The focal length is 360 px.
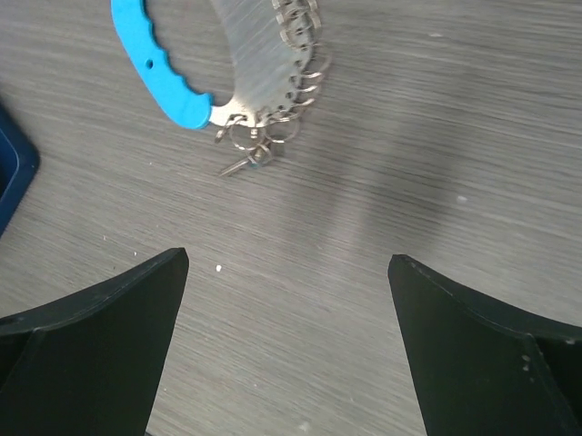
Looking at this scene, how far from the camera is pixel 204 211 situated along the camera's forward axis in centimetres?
26.4

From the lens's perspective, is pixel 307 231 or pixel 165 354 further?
pixel 307 231

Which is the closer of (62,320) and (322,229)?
(62,320)

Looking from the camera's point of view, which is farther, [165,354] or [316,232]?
[316,232]

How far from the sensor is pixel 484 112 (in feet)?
0.626

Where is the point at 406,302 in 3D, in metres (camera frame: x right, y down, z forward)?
(0.041, 0.031, 0.127)

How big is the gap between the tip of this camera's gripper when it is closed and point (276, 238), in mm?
99

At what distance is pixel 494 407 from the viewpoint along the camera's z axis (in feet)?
0.243

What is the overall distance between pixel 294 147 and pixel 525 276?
0.155 meters

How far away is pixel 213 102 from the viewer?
24.5 centimetres

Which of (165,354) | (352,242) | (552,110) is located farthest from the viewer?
(352,242)

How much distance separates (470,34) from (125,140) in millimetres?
246

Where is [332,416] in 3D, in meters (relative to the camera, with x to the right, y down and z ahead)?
(0.029, 0.146, 0.259)

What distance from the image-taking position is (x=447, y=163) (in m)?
0.202

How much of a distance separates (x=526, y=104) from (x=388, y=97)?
0.231 feet

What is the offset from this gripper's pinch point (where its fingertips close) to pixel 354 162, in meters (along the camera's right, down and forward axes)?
(0.041, -0.052, 0.070)

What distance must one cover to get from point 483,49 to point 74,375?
0.221m

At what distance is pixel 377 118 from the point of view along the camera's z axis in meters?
0.210

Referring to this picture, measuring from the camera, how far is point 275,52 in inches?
8.81

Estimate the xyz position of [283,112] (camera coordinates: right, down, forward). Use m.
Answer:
(-0.006, -0.068, 0.229)

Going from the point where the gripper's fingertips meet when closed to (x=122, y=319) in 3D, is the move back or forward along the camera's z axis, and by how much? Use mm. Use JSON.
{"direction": "back", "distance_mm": 55}

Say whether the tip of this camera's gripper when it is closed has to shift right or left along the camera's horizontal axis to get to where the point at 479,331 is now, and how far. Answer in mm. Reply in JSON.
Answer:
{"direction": "right", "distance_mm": 44}

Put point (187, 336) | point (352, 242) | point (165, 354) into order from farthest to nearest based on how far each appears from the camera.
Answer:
point (187, 336)
point (352, 242)
point (165, 354)

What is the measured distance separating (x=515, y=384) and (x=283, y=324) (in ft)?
0.669

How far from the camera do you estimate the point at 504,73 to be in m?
0.184

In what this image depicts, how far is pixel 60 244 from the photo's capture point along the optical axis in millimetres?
326

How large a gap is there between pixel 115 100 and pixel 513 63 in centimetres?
26.8
